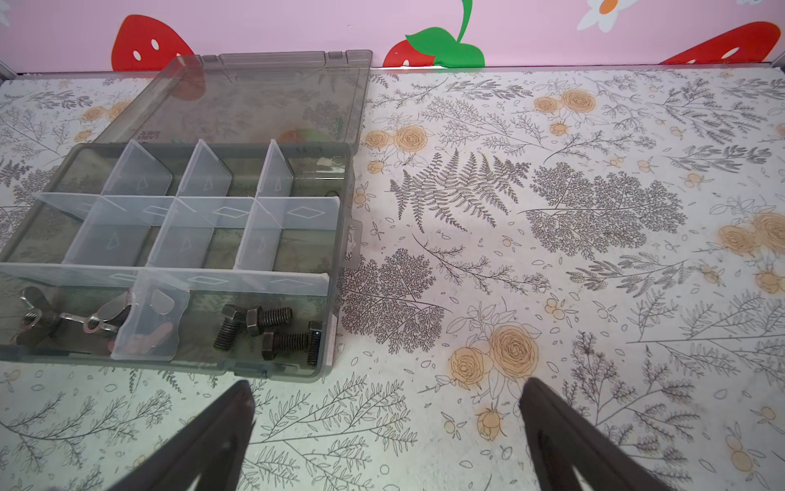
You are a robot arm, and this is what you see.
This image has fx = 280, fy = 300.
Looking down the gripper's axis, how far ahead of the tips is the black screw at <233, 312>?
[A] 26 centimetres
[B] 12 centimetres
B

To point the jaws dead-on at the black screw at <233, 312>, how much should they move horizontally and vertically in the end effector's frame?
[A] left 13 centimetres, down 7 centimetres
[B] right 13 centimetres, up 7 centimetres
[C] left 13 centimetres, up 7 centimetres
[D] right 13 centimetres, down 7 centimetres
A

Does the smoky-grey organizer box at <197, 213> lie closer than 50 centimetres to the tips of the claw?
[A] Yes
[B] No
A

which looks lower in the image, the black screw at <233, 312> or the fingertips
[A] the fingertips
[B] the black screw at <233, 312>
A

